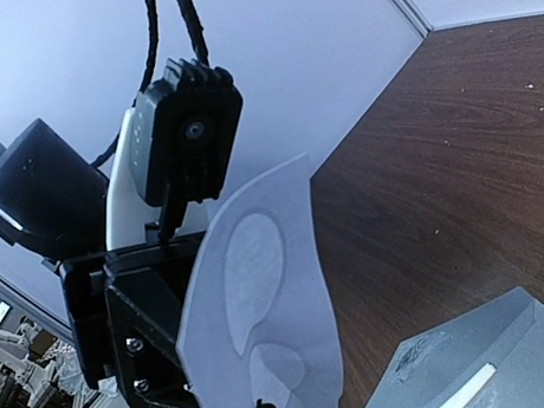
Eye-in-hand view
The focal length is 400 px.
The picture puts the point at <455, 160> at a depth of 47cm.
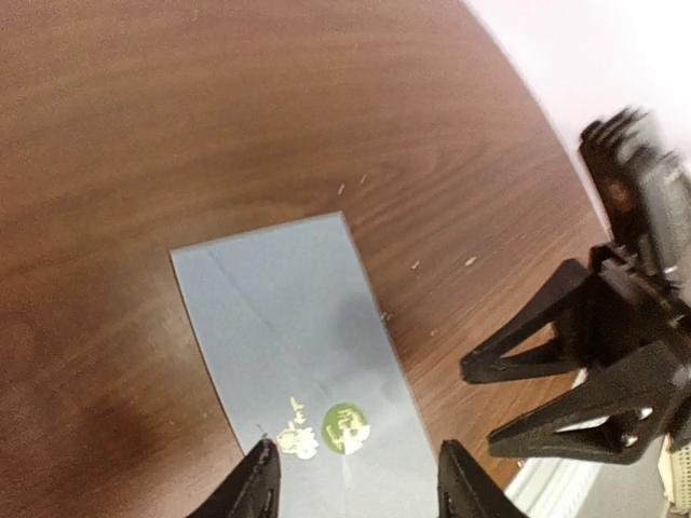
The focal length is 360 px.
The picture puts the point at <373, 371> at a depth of 21cm.
